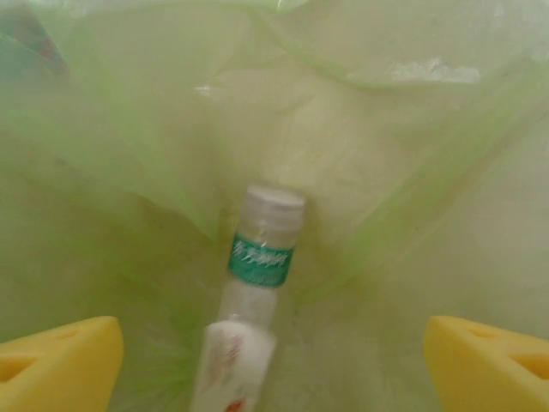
1. Please compute the straight-line distance between point [490, 336] and point [234, 158]. Use millimetres. Leave out the unit.
138
2. Please compute the straight-line distance between point [331, 134] and point [280, 124]. Use millimetres. Leave out the unit.
27
3. Please compute the straight-line distance between point [107, 367] and point [34, 377]. Use millimetres. Leave out the unit.
27
